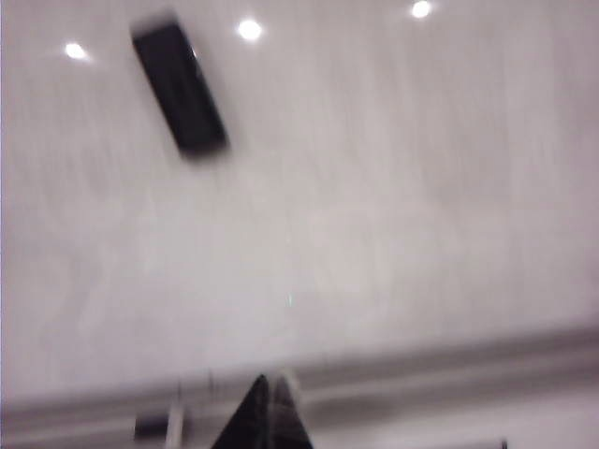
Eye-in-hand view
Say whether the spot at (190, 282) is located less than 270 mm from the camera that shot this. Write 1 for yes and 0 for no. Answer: 0
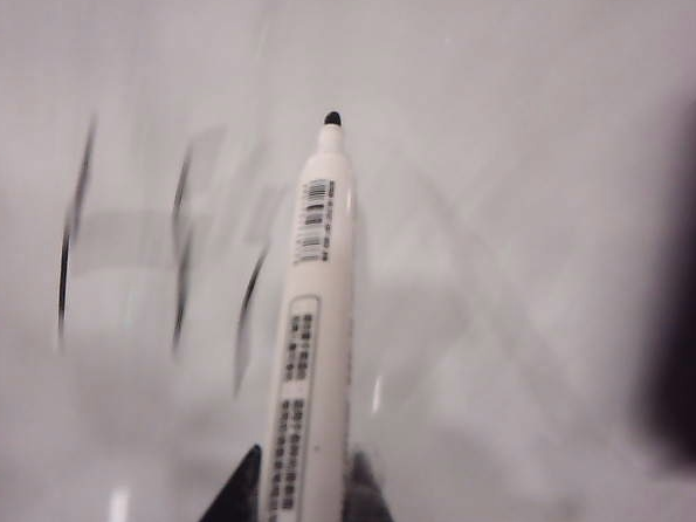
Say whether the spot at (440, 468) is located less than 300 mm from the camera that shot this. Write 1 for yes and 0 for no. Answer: 1
